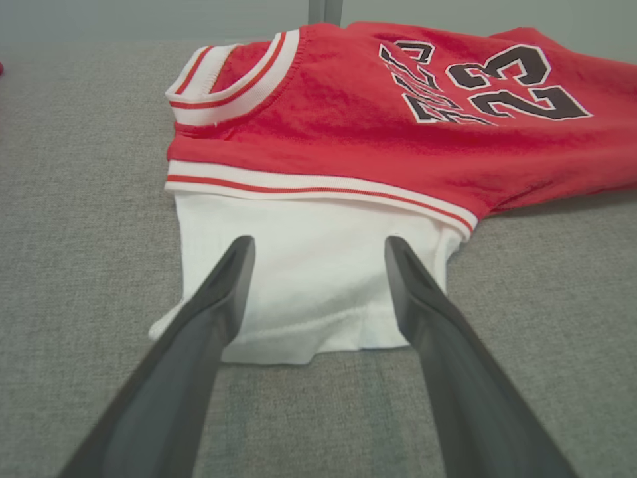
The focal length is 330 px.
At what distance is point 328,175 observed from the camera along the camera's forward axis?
0.580 feet

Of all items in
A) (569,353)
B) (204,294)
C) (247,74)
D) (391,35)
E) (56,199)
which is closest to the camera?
(204,294)

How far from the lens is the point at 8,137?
0.197 meters

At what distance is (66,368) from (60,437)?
0.96 inches

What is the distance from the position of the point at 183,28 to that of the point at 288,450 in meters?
0.730

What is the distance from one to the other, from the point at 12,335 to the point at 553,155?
0.958ft

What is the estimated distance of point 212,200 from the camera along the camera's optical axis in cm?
16.7

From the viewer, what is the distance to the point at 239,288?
0.277 feet

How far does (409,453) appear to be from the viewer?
12.0cm

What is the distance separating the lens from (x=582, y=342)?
0.487 ft

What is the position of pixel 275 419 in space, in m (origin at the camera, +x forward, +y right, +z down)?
(0.121, -0.016, 0.067)

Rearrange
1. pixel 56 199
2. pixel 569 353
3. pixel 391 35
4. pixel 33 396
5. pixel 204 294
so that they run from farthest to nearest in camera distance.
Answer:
pixel 391 35 → pixel 56 199 → pixel 569 353 → pixel 33 396 → pixel 204 294

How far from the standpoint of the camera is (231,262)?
0.090 meters

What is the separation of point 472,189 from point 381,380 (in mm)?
114

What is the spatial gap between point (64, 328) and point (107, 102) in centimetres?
17.9

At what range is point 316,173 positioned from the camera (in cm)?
17.8

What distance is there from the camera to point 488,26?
2.266ft

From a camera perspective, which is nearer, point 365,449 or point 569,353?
point 365,449

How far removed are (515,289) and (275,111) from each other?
0.167m

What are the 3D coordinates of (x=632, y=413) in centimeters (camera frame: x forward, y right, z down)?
(13.5, 13.5, 7.5)

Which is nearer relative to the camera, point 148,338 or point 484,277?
point 148,338

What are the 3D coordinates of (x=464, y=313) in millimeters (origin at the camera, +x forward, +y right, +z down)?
(150, 67, 34)

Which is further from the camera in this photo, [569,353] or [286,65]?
[286,65]
